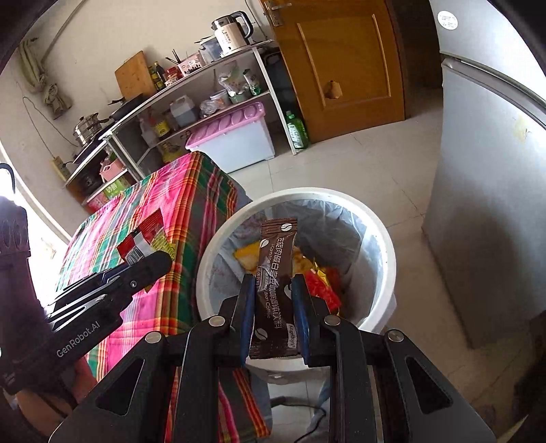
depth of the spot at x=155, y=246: 15.0 cm
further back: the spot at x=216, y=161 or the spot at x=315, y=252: the spot at x=216, y=161
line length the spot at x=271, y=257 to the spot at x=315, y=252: 26.5 cm
